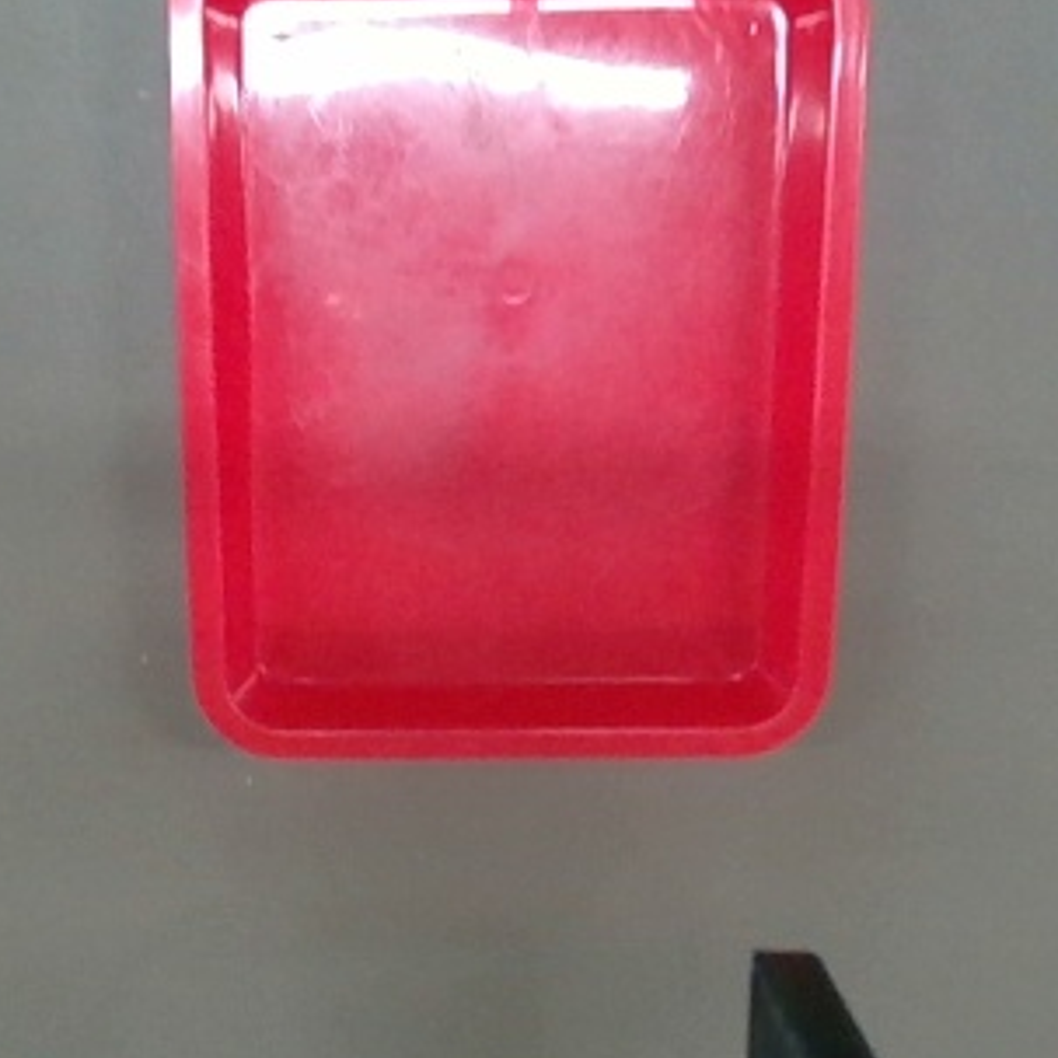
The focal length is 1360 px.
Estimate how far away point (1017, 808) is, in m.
0.603
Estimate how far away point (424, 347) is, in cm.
55.7
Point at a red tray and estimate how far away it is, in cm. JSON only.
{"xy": [522, 169], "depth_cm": 54.3}
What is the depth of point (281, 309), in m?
0.553
